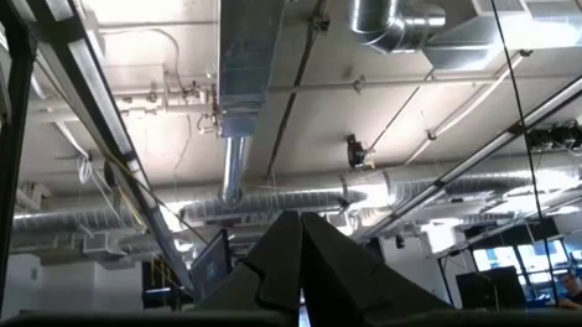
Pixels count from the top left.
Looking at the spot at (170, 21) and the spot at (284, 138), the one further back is the spot at (284, 138).
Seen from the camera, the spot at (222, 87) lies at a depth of 2.09 m.
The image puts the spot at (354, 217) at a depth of 4.77 m.
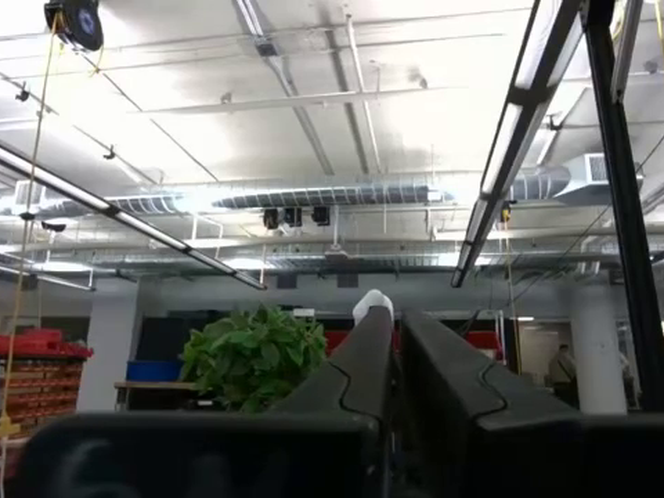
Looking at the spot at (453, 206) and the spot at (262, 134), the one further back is the spot at (453, 206).
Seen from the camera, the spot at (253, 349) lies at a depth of 0.64 m.
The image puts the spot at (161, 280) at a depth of 5.42 m.
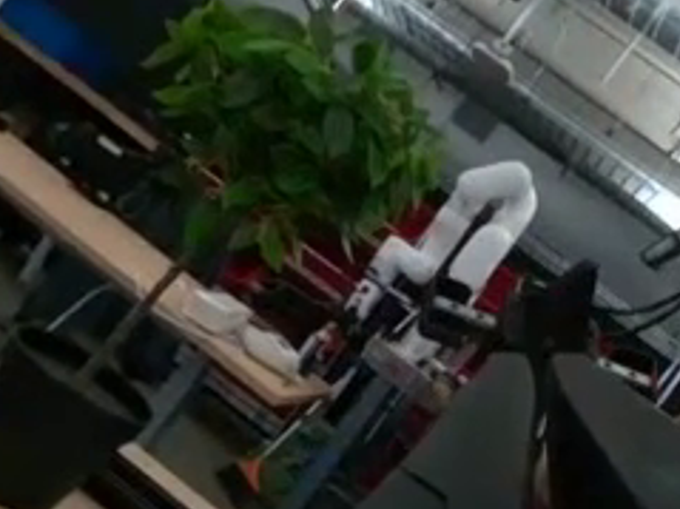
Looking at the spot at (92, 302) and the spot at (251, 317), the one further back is the spot at (92, 302).
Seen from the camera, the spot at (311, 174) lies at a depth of 0.64 m.
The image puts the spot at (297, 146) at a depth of 0.64 m.
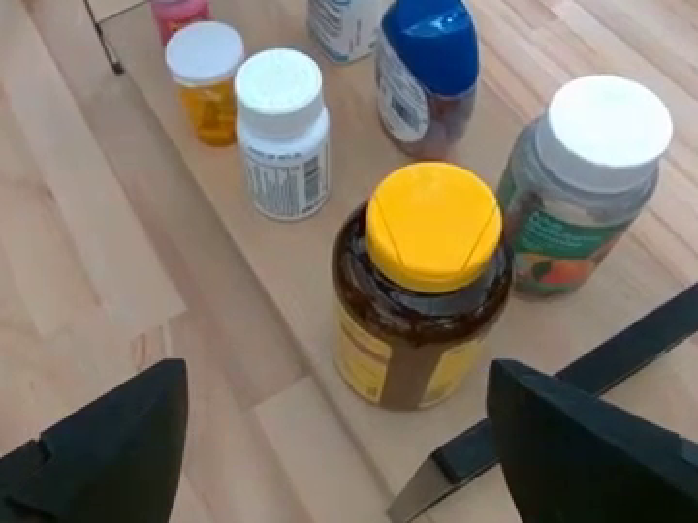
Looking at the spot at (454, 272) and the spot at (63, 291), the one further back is the spot at (63, 291).
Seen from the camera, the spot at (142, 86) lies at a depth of 0.43 m.
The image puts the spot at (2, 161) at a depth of 0.45 m.
